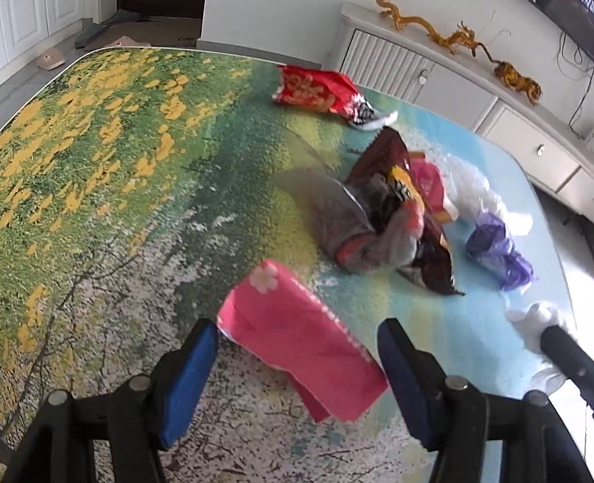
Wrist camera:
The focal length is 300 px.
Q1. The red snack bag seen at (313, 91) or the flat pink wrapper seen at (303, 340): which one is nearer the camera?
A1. The flat pink wrapper.

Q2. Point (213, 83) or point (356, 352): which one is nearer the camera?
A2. Point (356, 352).

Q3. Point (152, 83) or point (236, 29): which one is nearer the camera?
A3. Point (152, 83).

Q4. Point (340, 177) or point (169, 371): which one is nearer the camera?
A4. Point (169, 371).

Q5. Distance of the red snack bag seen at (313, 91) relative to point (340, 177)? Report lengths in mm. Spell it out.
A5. Eighty-one millimetres.

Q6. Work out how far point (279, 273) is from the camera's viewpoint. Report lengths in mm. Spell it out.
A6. One hundred ten millimetres.

